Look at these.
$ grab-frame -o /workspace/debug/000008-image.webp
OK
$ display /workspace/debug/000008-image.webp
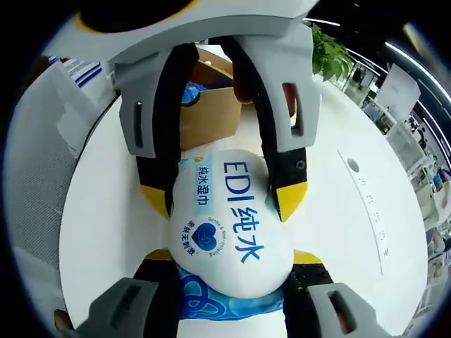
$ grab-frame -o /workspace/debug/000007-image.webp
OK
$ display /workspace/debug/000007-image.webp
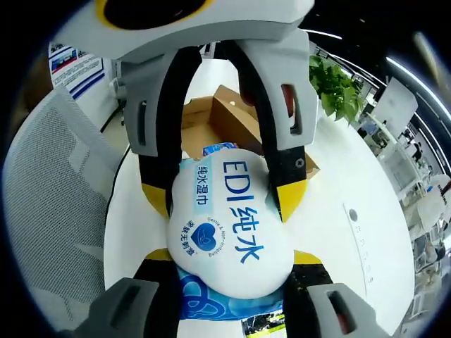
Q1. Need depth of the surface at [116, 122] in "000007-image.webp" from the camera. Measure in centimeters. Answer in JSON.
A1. {"answer_cm": 153.6}

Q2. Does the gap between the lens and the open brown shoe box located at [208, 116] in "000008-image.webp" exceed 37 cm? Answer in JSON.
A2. {"answer": false}

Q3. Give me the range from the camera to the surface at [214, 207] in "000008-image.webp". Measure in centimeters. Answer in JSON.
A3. {"answer_cm": 8.8}

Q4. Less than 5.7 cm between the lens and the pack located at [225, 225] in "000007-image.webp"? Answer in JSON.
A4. {"answer": false}

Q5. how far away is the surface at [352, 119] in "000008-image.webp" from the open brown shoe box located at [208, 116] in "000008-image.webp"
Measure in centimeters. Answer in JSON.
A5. {"answer_cm": 59.2}

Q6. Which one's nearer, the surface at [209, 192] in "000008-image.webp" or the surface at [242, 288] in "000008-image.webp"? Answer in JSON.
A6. {"answer": "surface at [242, 288] in \"000008-image.webp\""}

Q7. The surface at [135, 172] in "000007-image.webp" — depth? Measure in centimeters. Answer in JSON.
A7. {"answer_cm": 27.8}

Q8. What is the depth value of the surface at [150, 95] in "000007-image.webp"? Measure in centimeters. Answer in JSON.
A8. {"answer_cm": 5.5}

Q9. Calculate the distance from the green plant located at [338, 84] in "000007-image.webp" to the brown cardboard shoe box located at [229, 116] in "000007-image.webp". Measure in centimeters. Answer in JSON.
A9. {"answer_cm": 43.5}

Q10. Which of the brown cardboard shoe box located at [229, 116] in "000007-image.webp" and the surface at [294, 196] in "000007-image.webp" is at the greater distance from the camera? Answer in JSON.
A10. {"answer": "brown cardboard shoe box located at [229, 116] in \"000007-image.webp\""}

